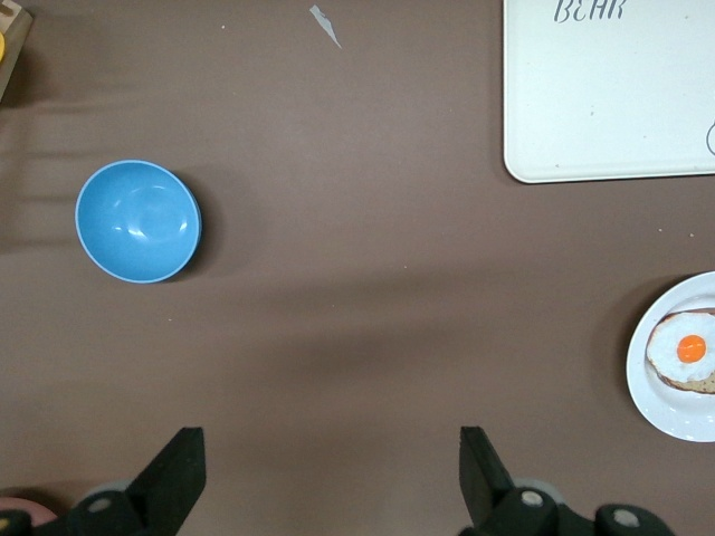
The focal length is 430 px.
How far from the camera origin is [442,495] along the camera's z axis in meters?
0.590

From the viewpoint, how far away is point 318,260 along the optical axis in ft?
1.742

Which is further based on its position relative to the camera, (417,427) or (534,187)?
(417,427)

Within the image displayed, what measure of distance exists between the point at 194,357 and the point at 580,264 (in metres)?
0.500

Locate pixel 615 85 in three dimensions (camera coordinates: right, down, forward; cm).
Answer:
(29.7, -22.0, 50.3)

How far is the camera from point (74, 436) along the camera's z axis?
0.564 m

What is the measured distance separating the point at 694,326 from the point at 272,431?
547 millimetres

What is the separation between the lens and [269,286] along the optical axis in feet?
1.756

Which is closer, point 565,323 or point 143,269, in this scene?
point 143,269

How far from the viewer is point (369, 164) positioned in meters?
0.513

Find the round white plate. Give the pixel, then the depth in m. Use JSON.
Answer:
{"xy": [646, 379], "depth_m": 0.546}

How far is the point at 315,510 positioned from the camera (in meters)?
0.590

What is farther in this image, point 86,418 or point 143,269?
point 86,418

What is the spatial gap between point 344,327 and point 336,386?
0.263 feet

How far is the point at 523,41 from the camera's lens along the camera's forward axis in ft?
1.617

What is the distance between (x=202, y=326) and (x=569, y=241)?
469 mm

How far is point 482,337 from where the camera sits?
21.73 inches

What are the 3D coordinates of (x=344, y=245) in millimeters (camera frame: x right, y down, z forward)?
(-20, -34, 528)
